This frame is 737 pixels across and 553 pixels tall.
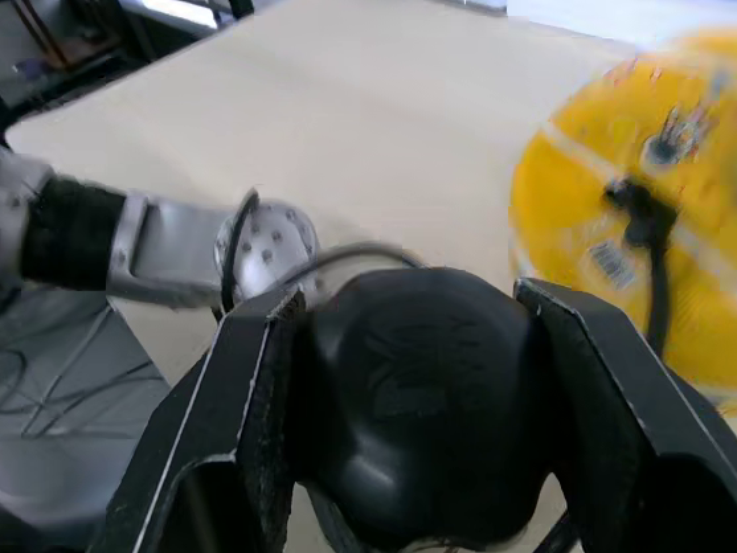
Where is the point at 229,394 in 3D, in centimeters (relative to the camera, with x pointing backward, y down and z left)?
(-6.4, 1.4, 1.7)

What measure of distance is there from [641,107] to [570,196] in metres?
0.049

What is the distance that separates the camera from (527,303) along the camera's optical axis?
90 millimetres

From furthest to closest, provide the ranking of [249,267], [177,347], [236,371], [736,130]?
[177,347], [249,267], [736,130], [236,371]

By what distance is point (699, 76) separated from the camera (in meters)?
0.205

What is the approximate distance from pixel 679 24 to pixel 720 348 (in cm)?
38.5

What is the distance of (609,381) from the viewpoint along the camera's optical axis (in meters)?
0.064

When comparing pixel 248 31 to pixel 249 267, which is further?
pixel 248 31

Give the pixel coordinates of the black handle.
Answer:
[406,402]

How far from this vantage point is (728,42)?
8.09 inches

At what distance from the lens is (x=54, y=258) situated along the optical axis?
10.01 inches

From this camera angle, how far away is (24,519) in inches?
14.35

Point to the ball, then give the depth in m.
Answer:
(678, 257), 0.209 m

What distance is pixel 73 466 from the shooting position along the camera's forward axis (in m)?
0.415

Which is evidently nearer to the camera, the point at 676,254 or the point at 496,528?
the point at 496,528

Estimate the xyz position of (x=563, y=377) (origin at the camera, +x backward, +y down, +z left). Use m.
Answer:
(-0.078, 0.015, -0.029)

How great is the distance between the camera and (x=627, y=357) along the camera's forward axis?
66mm

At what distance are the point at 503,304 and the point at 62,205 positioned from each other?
0.814 feet

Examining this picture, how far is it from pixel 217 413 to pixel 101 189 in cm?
25.0
